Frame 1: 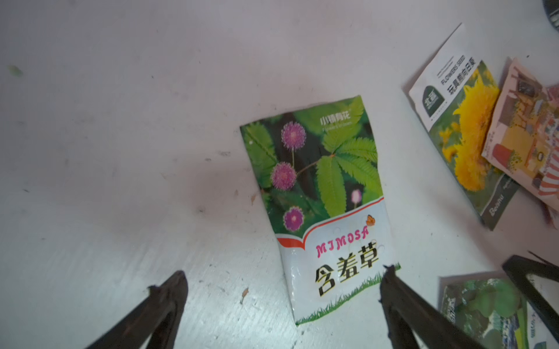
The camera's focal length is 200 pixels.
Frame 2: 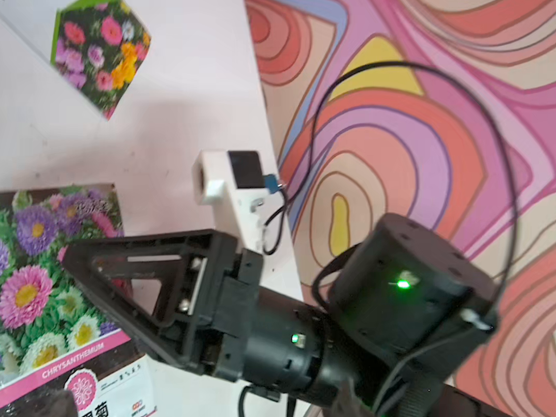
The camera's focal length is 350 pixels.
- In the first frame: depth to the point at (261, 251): 13.9 cm
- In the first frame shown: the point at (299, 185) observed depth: 14.6 cm
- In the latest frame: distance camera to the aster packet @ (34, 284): 19.2 cm
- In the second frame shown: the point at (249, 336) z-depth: 18.2 cm
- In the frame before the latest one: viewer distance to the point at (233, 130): 13.4 cm
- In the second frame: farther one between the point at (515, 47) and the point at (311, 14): The point at (311, 14)
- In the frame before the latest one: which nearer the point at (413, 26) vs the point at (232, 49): The point at (232, 49)
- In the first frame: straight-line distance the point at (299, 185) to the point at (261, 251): 5.2 cm
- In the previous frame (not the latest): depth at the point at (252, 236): 13.7 cm
